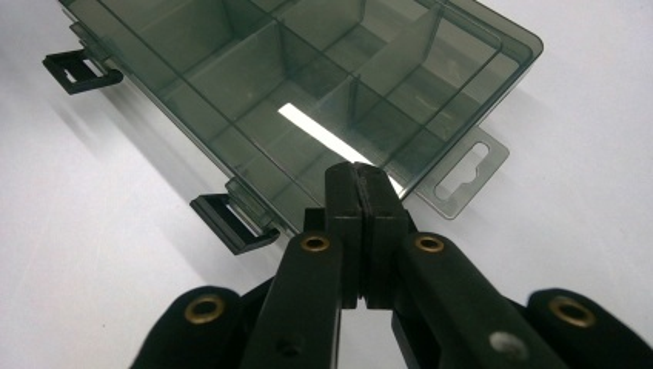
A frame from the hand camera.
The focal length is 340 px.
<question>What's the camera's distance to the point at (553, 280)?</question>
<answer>approximately 5.8 in</answer>
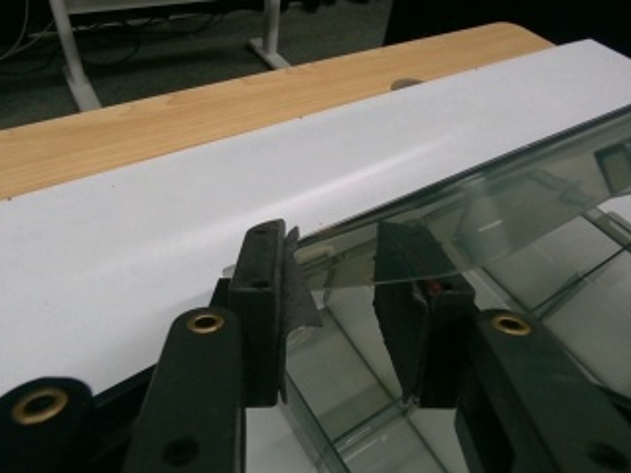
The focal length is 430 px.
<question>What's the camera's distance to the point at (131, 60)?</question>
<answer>approximately 64.1 in</answer>
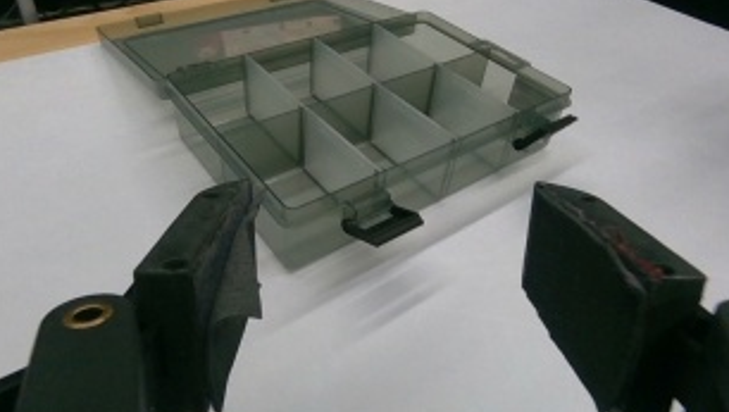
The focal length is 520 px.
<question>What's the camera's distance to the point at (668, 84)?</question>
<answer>approximately 16.5 in</answer>
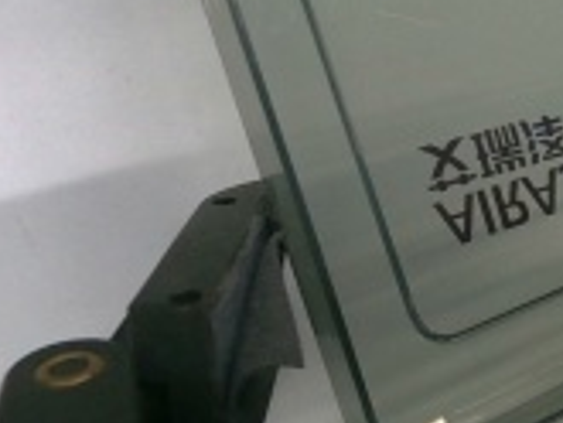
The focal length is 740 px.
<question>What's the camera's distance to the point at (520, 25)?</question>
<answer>approximately 5.6 in</answer>
